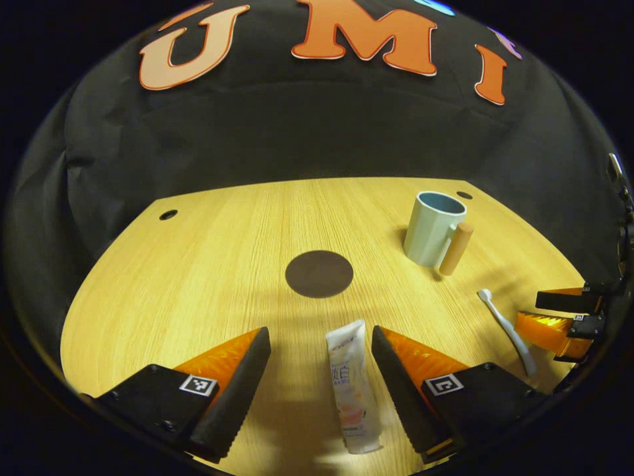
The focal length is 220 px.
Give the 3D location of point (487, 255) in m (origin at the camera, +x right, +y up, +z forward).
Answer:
(0.296, -0.032, 0.279)

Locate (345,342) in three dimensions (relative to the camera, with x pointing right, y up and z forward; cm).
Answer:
(2.4, -10.4, 16.4)

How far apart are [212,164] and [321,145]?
0.928ft

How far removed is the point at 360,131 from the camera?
464 mm

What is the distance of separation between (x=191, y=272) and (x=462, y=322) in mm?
362

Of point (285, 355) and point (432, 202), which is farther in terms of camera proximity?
point (432, 202)

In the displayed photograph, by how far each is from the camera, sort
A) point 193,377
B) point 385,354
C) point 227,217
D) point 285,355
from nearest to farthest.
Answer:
point 193,377 → point 385,354 → point 285,355 → point 227,217

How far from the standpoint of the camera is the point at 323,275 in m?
0.256

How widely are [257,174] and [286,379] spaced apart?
516 mm

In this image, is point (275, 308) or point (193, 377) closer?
point (193, 377)

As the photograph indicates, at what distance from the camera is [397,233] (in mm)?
335

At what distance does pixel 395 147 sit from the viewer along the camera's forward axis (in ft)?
1.656

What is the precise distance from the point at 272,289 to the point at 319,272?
6.3cm

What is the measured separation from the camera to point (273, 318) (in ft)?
0.671

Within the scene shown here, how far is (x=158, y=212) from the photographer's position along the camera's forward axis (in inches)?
17.05

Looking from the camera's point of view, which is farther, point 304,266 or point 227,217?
point 227,217

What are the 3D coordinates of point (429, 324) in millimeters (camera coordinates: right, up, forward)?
(122, -105, 188)

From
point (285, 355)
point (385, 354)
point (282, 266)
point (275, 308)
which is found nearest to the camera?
point (385, 354)

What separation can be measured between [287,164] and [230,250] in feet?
1.042

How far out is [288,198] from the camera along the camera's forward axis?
45.7 centimetres

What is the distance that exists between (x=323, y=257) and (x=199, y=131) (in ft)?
1.492

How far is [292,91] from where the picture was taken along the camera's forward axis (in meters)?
0.371

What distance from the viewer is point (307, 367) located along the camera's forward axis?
0.513ft
